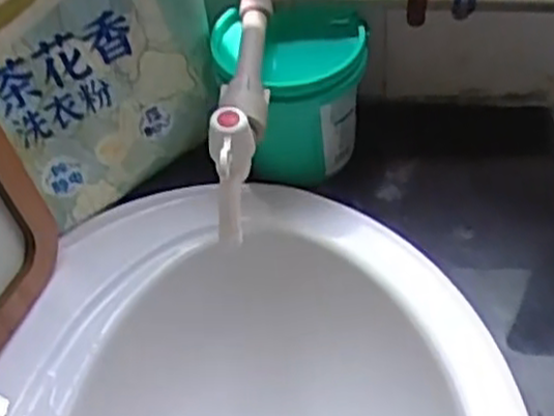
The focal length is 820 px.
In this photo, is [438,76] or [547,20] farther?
[438,76]

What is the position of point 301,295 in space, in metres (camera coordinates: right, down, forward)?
(0.021, 0.072, 0.682)

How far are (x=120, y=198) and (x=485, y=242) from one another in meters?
0.319

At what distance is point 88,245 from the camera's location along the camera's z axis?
0.694 metres

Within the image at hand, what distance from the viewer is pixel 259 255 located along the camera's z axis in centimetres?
69.2

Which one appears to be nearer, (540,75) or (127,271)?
(127,271)

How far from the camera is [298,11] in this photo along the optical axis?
2.274ft

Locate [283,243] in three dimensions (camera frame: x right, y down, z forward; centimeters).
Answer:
(0.5, 3.0, 69.4)

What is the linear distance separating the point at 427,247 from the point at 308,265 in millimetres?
101

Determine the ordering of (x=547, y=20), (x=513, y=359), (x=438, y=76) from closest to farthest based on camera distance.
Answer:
1. (x=513, y=359)
2. (x=547, y=20)
3. (x=438, y=76)

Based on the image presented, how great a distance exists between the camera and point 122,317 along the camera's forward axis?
66.1cm

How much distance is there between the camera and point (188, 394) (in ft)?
2.192

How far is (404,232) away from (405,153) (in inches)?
3.90

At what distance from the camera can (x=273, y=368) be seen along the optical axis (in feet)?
2.227

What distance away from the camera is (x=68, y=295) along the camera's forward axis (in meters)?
0.664

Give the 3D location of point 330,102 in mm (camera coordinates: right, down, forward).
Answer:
(44, -86, 668)

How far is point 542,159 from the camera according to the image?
2.460ft

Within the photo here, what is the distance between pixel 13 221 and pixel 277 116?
0.731ft

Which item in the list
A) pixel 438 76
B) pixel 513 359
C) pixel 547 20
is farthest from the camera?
pixel 438 76

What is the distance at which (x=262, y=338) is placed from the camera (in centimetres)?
68.3

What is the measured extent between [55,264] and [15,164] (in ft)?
0.289

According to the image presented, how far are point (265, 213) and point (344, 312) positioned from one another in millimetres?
108

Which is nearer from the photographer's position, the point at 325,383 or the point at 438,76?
the point at 325,383
